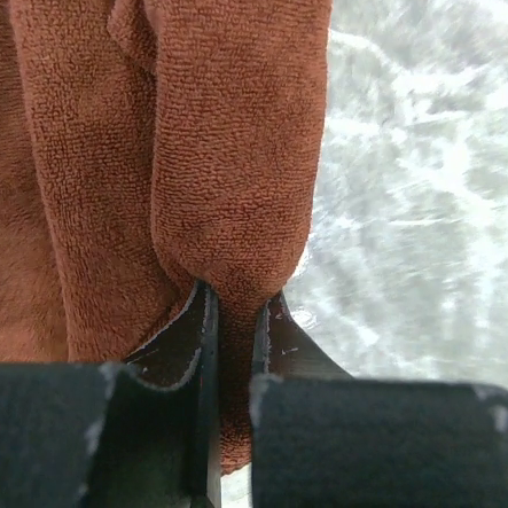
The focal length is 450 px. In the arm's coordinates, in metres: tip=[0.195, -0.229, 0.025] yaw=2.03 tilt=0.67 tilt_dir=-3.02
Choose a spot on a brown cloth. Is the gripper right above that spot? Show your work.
Brown cloth: at (112, 115)
Where the gripper would land: (236, 268)
Offset right in the image ≈ -0.038 m
Offset up in the image ≈ 0.056 m
Image right, in the arm's axes = (cos(yaw), sin(yaw)) = (cos(2.03), sin(2.03)) = (-0.443, 0.896)
Image up, in the arm's axes = (-sin(yaw), cos(yaw)) = (-0.896, -0.443)
Move = offset right · image right + offset up · image up = -0.038 · (-0.443, 0.896) + 0.056 · (-0.896, -0.443) = (-0.033, -0.059) m
Target = tip + move = (0.195, -0.229) + (-0.033, -0.059) = (0.162, -0.288) m
Distance to move = √((-0.033)² + (-0.059)²) = 0.068 m
Lined up (within 0.02 m)? 0.068 ≥ 0.02, so no
